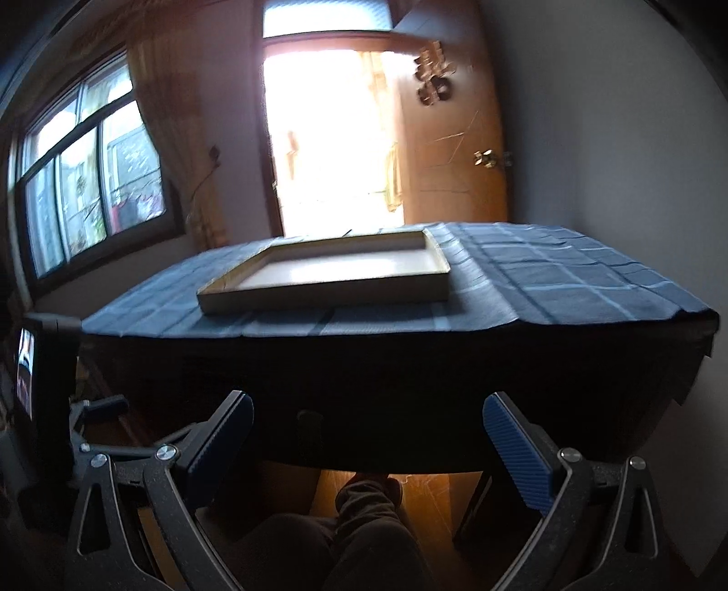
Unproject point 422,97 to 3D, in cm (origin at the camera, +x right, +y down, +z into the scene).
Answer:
(27.2, -108.8, 108.4)

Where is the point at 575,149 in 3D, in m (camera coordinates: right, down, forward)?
(0.572, -0.450, 0.513)

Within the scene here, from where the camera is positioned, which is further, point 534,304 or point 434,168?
point 434,168

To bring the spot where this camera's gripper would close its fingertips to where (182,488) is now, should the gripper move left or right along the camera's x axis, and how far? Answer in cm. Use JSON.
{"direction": "left", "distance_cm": 5.1}

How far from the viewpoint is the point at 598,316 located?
197 millimetres

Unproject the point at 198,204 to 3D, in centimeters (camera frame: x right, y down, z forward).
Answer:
(-86.5, -55.2, 115.7)

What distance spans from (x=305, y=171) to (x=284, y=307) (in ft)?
7.732

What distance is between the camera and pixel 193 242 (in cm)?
129.4

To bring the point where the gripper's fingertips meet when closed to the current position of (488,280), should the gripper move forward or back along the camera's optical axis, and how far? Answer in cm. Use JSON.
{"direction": "forward", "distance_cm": 17.1}

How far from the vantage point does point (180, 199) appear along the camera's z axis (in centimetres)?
120.8

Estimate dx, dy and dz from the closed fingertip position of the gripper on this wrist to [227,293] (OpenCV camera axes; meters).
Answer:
(-0.156, -0.058, 0.151)

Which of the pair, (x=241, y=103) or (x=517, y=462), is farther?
(x=241, y=103)

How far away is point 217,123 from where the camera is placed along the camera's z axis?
108.0 centimetres

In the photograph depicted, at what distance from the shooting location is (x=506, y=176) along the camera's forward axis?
861mm

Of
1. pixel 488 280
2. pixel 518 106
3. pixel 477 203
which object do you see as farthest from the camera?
pixel 477 203

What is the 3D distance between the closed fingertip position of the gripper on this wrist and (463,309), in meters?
0.144

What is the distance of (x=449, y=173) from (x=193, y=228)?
4.327 feet

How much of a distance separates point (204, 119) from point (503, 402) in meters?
1.704

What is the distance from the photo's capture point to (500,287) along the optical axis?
0.910ft

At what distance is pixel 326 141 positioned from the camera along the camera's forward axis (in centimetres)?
217.6

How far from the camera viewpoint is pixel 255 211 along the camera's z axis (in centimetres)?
136.7

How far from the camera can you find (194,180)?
1.106 metres

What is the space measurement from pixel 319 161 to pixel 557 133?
2.136m

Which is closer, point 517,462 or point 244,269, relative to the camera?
point 517,462

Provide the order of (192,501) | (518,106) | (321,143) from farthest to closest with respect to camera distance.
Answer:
(321,143) → (518,106) → (192,501)

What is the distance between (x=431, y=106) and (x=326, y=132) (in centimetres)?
141.4

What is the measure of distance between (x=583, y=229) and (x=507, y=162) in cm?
41.2
